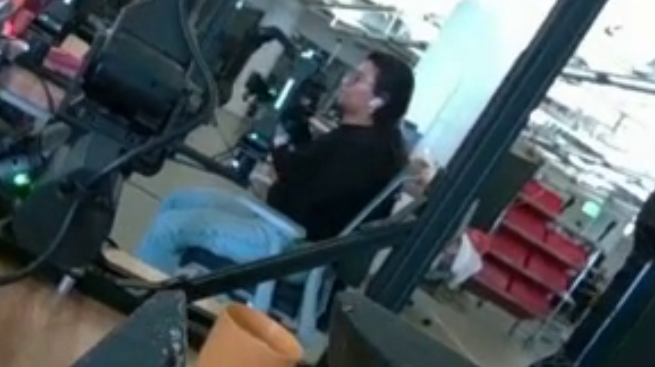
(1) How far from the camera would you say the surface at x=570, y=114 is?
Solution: 558 centimetres
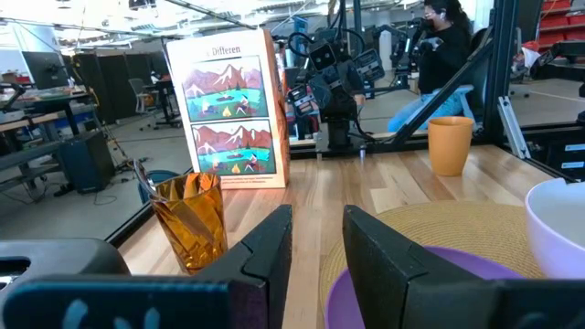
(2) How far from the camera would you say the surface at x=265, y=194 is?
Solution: 59 centimetres
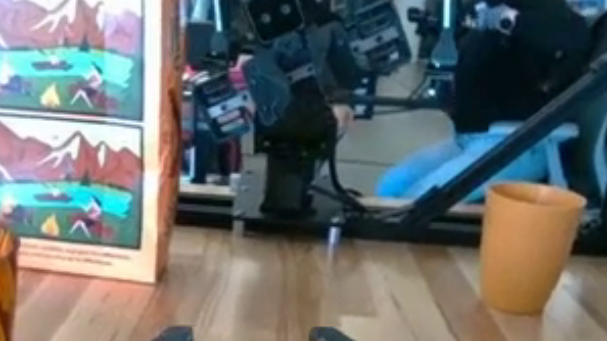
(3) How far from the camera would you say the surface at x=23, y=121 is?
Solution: 56 centimetres
